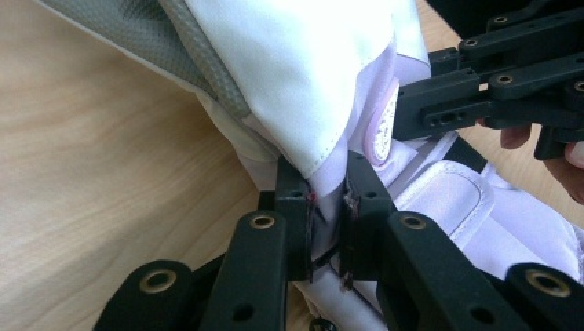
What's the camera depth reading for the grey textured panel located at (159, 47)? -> 7.5 cm
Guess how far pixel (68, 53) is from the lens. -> 14.5 cm
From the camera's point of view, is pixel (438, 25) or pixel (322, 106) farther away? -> pixel (438, 25)
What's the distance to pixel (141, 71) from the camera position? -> 15.7 cm
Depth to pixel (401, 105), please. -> 11.6 cm
